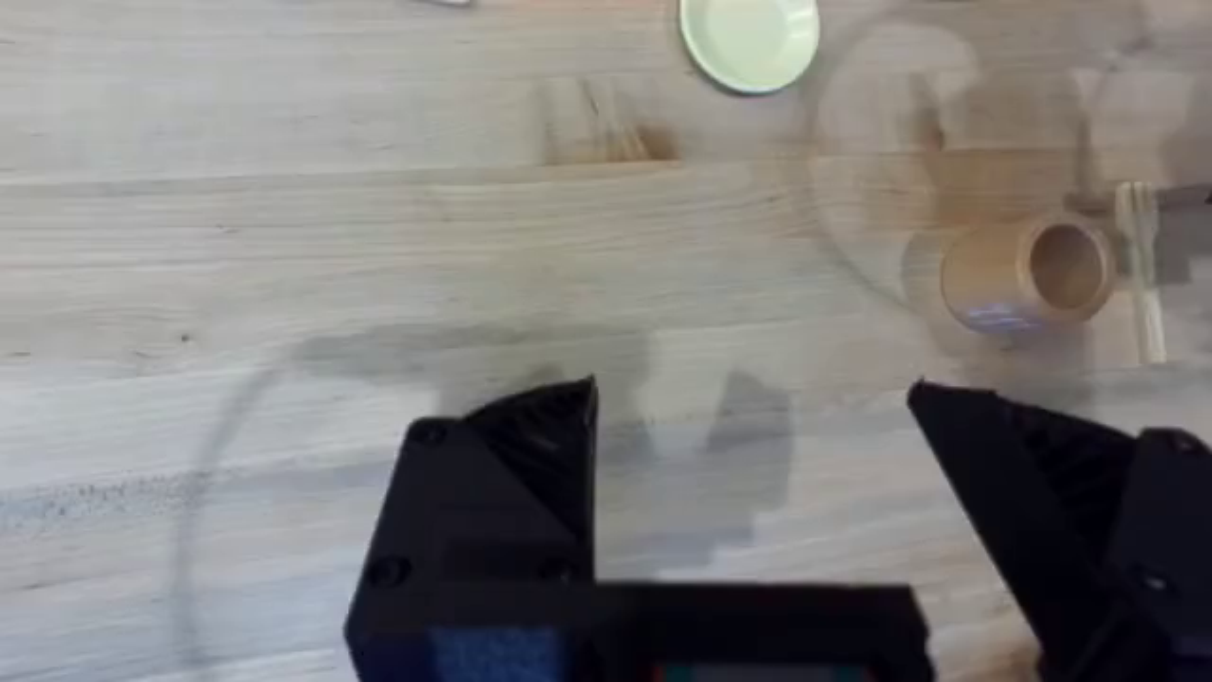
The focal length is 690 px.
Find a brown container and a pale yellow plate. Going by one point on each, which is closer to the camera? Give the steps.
Brown container: pixel (1029, 271), depth ≈ 34.3 cm
Pale yellow plate: pixel (750, 38), depth ≈ 38.0 cm
Comparison: 34.3 < 38.0
Answer: brown container
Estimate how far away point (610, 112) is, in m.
0.367
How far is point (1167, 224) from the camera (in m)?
0.434
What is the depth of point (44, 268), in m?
0.313
